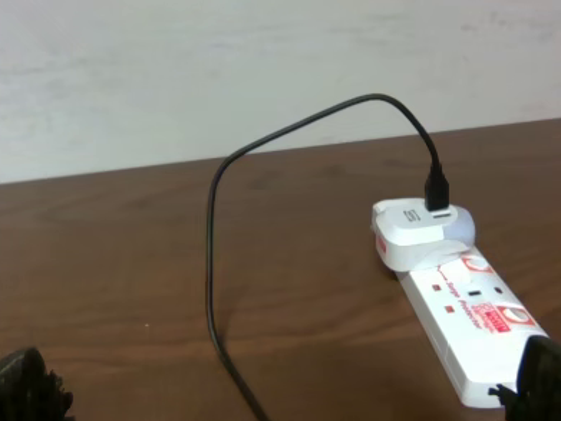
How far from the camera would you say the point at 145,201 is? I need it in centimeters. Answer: 53.0 cm or so.
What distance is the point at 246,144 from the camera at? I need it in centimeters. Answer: It's 61.2 cm away.
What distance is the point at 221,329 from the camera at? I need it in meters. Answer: It's roughly 0.343 m from the lens.
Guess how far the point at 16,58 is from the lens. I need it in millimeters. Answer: Around 532 mm.
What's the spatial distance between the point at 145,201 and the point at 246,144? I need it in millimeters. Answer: The distance is about 156 mm.
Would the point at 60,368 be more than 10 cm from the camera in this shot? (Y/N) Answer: Y.
